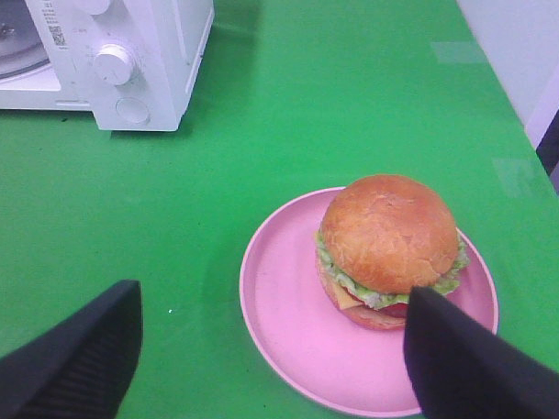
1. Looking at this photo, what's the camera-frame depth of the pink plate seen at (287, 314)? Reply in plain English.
36.2 cm, roughly.
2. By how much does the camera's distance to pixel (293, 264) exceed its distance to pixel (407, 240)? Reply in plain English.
Close to 9.2 cm.
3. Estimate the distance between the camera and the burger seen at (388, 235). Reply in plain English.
30.2 cm.
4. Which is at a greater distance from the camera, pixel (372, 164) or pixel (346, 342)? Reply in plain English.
pixel (372, 164)
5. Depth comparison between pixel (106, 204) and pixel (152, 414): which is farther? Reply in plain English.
It's pixel (106, 204).
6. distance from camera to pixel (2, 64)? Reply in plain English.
It's roughly 47.8 cm from the lens.
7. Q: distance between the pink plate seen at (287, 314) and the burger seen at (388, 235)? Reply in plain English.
Best guess: 11.0 cm.
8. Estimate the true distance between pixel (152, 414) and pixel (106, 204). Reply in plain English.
Roughly 21.5 cm.
